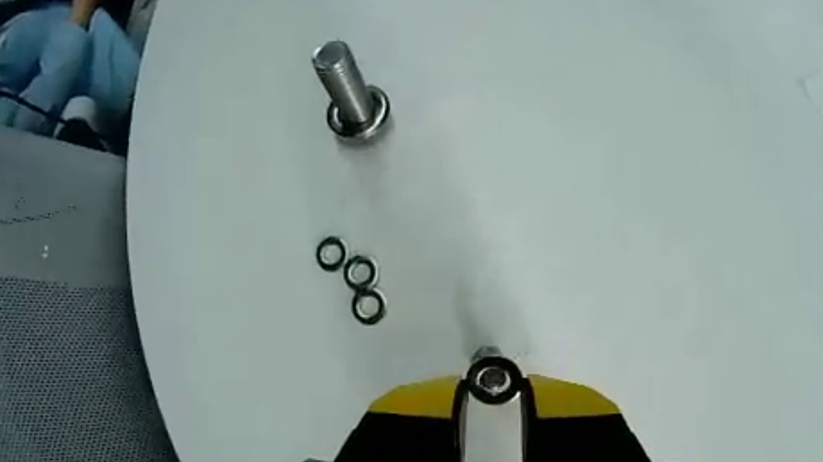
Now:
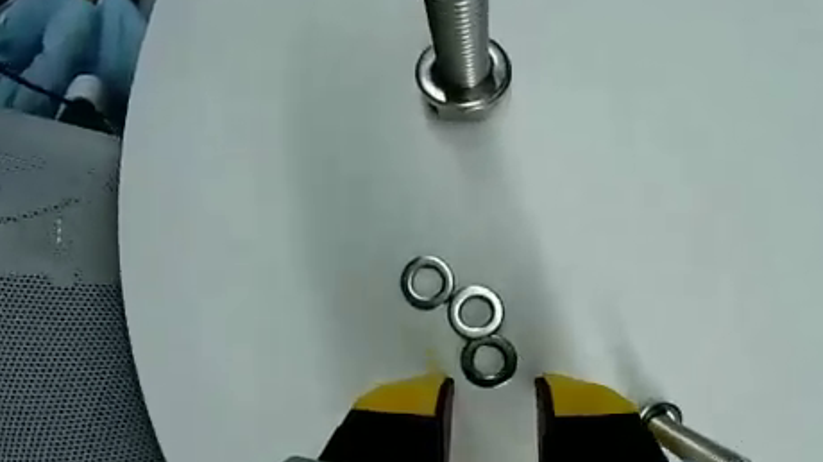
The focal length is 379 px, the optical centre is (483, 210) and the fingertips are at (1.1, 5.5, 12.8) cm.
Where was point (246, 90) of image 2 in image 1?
[222, 125]
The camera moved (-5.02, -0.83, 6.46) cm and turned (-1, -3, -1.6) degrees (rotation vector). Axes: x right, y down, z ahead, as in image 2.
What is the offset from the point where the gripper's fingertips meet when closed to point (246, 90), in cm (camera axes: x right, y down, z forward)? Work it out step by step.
In image 1: (222, 125)
Lens distortion: too large to triangulate
Depth by eye ≈ 16.0 cm
Right of the camera ≈ -12.3 cm
Down from the camera ≈ -6.2 cm
Offset = (right, down, depth) − fingertips = (-12.3, -6.2, 16.0) − (1.1, 5.5, 12.8) = (-13.4, -11.7, 3.2) cm
Between the fingers? no
